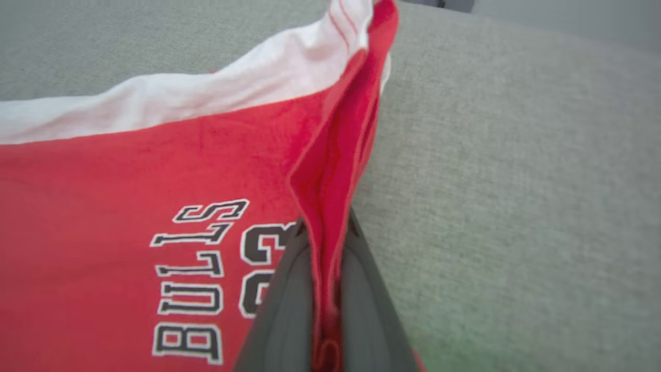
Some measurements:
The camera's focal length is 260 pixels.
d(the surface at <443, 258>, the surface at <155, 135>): 5 inches
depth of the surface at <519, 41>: 6 inches
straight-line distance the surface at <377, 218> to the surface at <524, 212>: 2 inches
